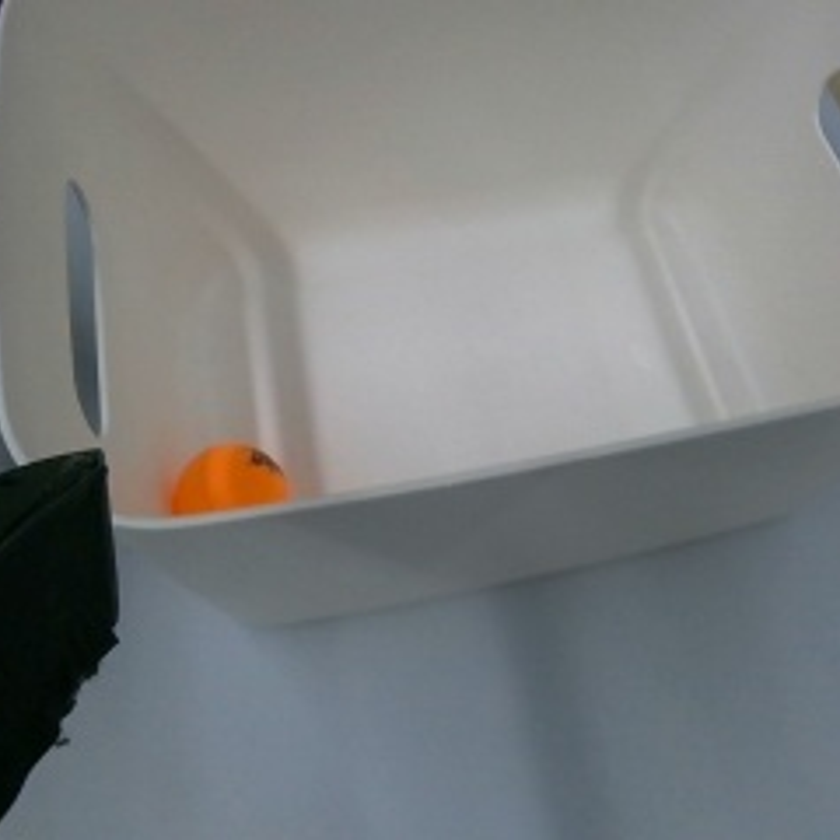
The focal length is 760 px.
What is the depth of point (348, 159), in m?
0.313
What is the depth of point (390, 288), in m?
0.342
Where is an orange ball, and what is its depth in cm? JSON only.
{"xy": [232, 477], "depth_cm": 24.6}
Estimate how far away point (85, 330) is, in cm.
33.1
